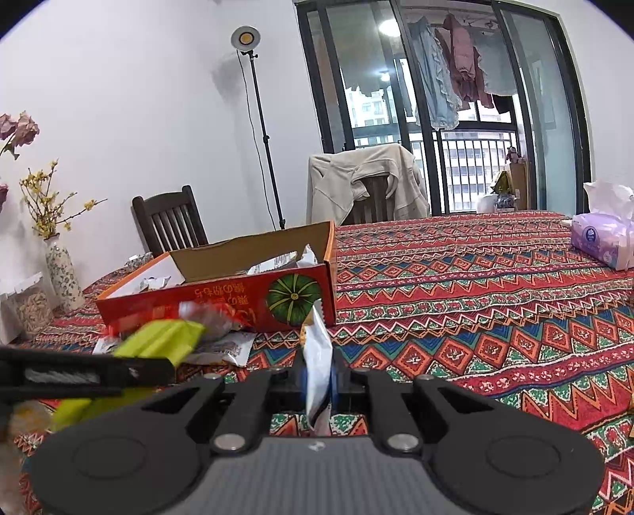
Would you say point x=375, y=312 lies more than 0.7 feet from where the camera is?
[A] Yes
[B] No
[A]

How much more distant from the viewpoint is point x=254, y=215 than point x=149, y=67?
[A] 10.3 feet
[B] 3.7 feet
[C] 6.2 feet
[B]

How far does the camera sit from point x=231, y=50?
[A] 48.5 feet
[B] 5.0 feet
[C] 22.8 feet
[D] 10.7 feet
[B]

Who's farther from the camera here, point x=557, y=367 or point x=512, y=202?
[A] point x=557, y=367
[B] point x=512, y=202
[B]

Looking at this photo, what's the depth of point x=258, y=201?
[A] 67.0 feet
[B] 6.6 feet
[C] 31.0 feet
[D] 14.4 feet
[B]

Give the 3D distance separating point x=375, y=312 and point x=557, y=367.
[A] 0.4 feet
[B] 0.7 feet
[B]

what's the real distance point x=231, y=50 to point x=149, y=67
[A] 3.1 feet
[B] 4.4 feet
[A]

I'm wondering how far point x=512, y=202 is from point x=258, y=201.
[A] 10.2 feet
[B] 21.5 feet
[A]

